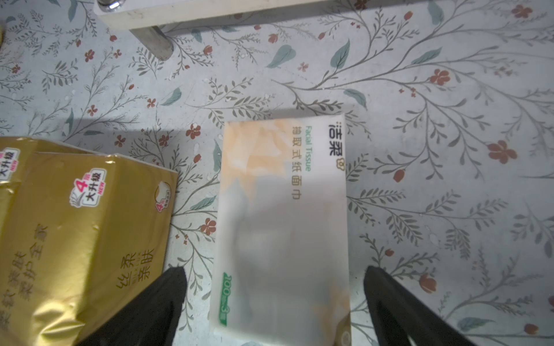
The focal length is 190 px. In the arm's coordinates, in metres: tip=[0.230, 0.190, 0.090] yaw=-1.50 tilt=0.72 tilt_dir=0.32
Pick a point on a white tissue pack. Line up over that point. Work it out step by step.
White tissue pack: at (281, 293)
Where the gripper would land: (284, 267)
Offset right in the image ≈ -0.001 m
Offset up in the image ≈ -0.014 m
Image right, in the arm's axes = (cos(yaw), sin(yaw)) = (cos(-1.50), sin(-1.50)) = (0.071, -0.997)
Image up, in the arm's axes = (-sin(yaw), cos(yaw)) = (0.997, 0.071)
Move = offset right · image right + offset up · image up = -0.001 · (0.071, -0.997) + (-0.014) · (0.997, 0.071) = (-0.014, 0.000) m
Goal = tip + move = (0.230, 0.190) + (-0.014, 0.000) = (0.216, 0.190) m
Length of the move = √((-0.014)² + 0.000²) = 0.014 m
Lined up to begin with (within 0.02 m)? 0.014 < 0.02, so yes
